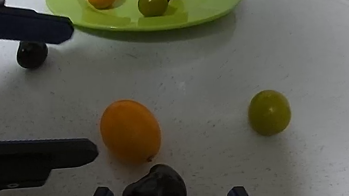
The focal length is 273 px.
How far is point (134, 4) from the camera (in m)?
0.264
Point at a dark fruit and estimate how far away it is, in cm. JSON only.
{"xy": [154, 195], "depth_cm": 12.0}
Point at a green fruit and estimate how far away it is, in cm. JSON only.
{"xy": [269, 112], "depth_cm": 16.0}
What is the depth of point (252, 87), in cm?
20.0
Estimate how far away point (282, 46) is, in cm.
23.9
